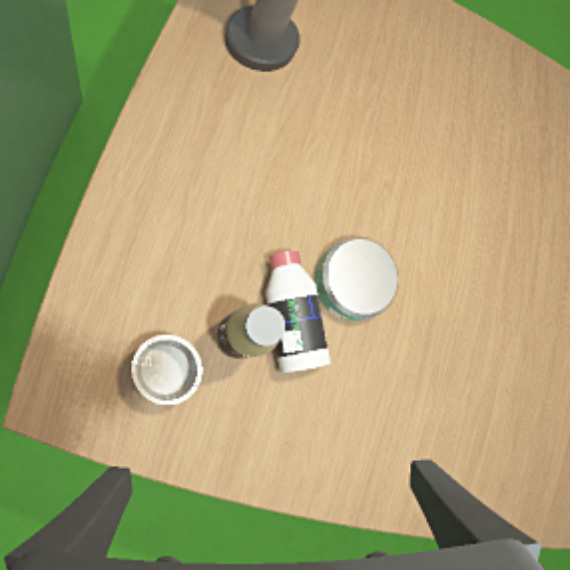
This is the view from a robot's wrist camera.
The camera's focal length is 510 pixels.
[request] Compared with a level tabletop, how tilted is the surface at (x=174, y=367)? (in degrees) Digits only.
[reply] 0
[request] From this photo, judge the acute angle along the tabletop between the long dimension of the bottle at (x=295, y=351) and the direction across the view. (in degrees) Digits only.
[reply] 79
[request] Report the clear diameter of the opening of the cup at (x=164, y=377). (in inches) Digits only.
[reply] 2
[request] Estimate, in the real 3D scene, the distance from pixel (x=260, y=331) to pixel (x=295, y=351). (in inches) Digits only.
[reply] 4
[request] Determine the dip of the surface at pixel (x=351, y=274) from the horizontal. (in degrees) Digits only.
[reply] 0
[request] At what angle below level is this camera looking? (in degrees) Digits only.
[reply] 72
